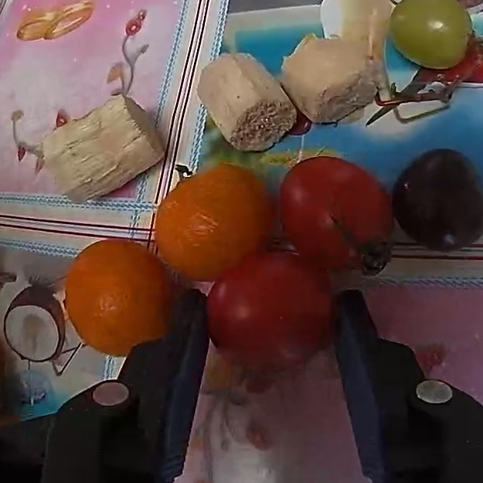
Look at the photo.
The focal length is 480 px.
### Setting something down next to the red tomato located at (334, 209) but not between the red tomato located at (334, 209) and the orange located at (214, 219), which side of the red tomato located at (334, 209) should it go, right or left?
right

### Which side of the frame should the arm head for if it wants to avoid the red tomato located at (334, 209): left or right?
left

